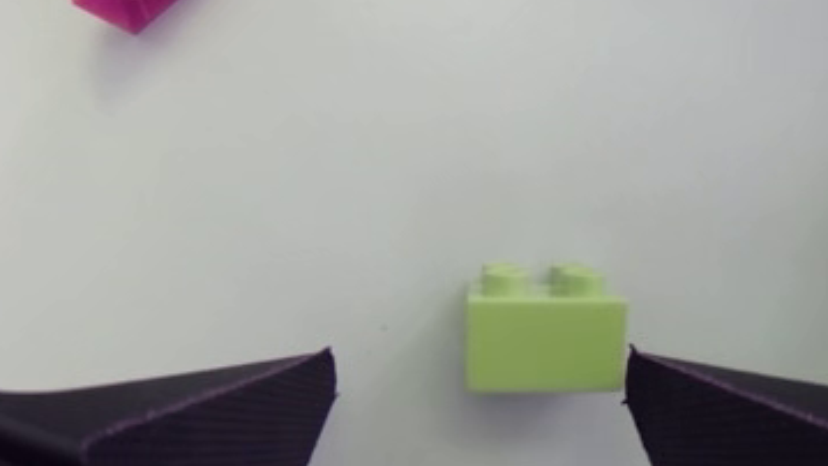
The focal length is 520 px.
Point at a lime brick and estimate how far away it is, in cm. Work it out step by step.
Pixel: (547, 333)
Endpoints: (464, 328), (626, 328)
Size in the image = 626 - 464 = 162 px
Real size ≈ 3.1 cm
Distance from the camera = focal length · real size / size in the image = 520 · 3.1 / 162 = 10.0 cm
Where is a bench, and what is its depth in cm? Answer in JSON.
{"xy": [453, 84], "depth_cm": 12.9}
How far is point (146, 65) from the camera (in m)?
0.128
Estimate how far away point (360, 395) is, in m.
0.131
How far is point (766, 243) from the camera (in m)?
0.130
